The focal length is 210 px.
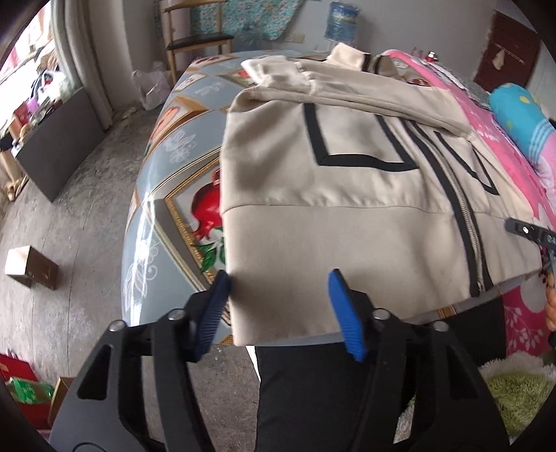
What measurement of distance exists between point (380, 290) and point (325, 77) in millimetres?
319

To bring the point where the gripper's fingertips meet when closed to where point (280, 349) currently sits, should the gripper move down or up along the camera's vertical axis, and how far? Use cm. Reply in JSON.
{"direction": "down", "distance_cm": 7.6}

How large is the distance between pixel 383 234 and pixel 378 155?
9.9 centimetres

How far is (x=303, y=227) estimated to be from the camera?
5.72 inches

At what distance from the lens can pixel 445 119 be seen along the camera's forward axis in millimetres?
263

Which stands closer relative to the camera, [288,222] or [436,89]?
[288,222]

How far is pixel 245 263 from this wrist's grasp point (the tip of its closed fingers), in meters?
0.02

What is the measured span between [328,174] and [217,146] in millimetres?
114

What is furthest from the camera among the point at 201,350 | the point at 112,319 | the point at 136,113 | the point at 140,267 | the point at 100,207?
the point at 136,113

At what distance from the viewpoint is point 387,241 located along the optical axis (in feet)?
0.46

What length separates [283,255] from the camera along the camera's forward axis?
5.33 inches

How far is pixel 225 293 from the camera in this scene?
0.357 feet

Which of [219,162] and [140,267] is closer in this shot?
[140,267]

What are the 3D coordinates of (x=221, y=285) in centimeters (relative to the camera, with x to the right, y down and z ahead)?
(-3.0, 3.3, 10.3)

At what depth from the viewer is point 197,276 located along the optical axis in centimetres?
13.2

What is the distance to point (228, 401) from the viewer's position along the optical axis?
0.42 meters

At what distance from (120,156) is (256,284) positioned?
1.16 metres

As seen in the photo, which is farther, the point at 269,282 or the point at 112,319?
the point at 112,319

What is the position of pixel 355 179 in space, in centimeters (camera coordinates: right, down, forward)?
(6.5, -3.6, 17.3)

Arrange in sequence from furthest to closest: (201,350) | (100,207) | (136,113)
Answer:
(136,113) → (100,207) → (201,350)

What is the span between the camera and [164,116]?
26.4cm

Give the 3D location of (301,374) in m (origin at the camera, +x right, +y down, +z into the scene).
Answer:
(0.017, 0.123, 0.139)

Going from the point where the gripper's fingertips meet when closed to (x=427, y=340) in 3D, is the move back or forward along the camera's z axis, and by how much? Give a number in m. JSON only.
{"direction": "back", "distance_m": 0.076}

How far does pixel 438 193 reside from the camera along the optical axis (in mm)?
177

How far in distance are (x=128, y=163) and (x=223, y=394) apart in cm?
104.3

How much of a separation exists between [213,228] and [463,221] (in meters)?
0.23

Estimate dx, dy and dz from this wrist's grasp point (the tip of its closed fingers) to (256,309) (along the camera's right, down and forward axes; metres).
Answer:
(-0.013, 0.017, -0.012)
